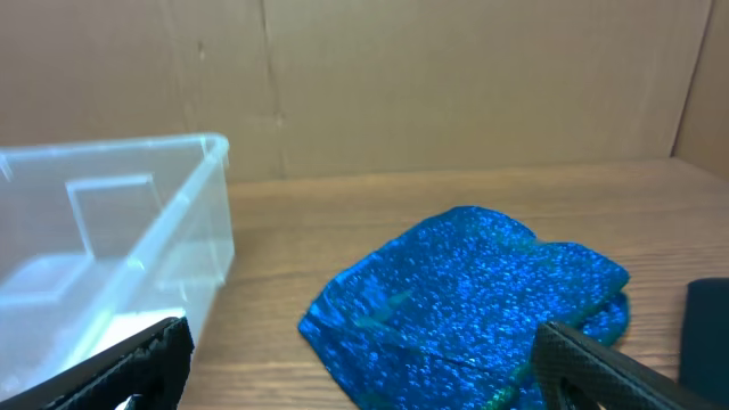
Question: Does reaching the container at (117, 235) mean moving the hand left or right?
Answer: left

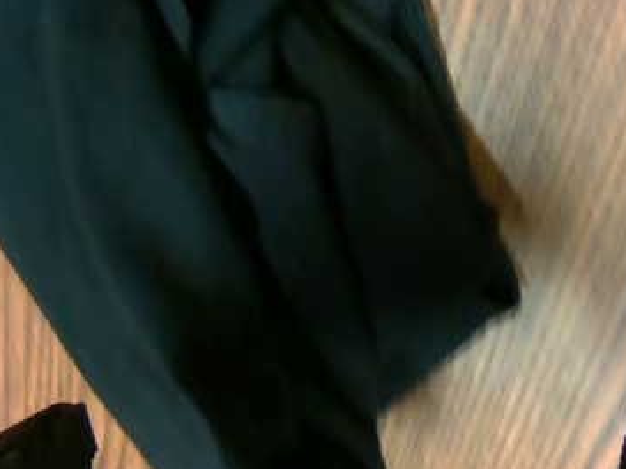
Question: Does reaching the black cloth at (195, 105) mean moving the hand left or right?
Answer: left

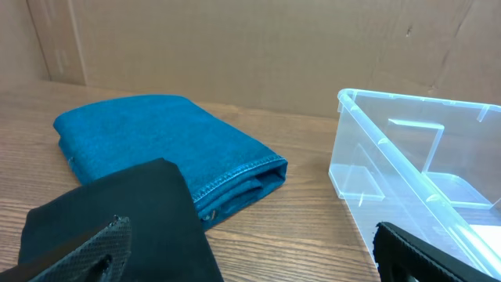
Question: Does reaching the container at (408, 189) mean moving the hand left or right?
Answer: right

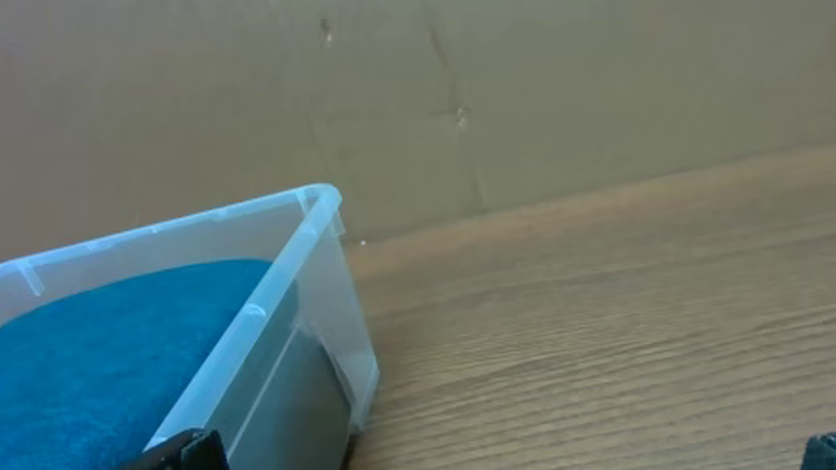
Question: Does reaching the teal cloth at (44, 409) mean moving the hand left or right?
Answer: left

